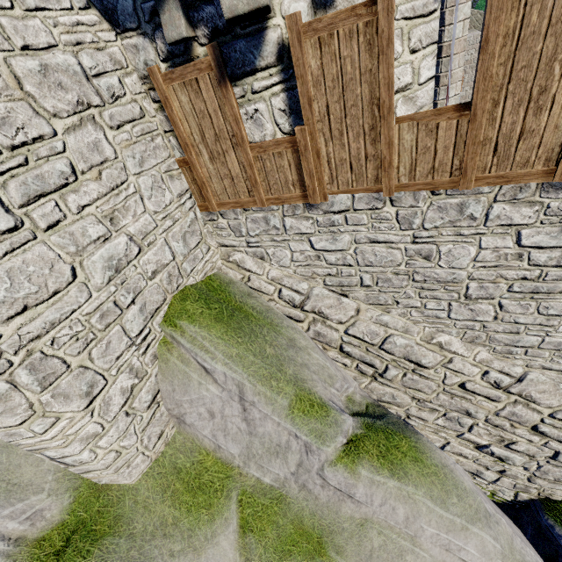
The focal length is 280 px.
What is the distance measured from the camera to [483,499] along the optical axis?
5.33 metres

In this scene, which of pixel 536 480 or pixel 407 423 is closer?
pixel 407 423

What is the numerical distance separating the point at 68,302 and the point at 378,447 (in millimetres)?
5056

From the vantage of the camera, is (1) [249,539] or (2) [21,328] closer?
(2) [21,328]

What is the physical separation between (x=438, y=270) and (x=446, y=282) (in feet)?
0.99

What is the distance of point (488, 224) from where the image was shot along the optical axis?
3.90 metres

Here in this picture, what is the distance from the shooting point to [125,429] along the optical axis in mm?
4047

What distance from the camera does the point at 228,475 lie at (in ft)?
15.8

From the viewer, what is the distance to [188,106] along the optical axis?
4117mm

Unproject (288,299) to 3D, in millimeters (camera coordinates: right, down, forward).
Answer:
(158, 381, 5949)

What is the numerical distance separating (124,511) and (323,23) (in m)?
6.97

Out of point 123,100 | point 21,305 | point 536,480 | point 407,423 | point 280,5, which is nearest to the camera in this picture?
point 21,305

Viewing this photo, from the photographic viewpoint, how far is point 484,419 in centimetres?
638

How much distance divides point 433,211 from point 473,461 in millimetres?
7288

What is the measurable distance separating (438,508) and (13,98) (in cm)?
784

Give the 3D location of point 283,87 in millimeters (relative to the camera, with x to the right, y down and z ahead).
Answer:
(29, -2562, 3719)

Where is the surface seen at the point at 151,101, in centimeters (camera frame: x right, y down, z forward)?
(-197, -273, 427)

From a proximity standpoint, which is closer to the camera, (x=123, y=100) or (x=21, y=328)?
(x=21, y=328)

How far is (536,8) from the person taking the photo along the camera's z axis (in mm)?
2518

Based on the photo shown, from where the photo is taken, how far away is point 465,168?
349cm

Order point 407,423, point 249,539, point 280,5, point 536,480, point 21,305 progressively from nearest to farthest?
point 21,305, point 280,5, point 249,539, point 407,423, point 536,480

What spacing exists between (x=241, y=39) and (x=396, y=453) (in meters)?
6.49

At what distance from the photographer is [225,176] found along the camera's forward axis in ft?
15.4
